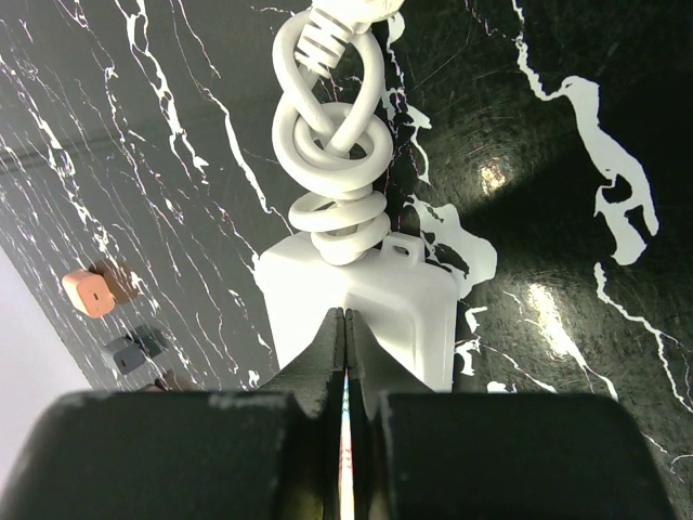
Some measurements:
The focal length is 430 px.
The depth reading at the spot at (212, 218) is 9.5 in.
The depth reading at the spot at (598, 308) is 4.9 in.
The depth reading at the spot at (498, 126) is 4.8 in.
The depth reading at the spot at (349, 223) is 5.4 in.
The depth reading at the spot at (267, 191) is 7.9 in.
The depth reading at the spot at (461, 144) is 5.1 in.
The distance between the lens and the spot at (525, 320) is 5.6 in.
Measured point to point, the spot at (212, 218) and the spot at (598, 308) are 7.7 in apart.
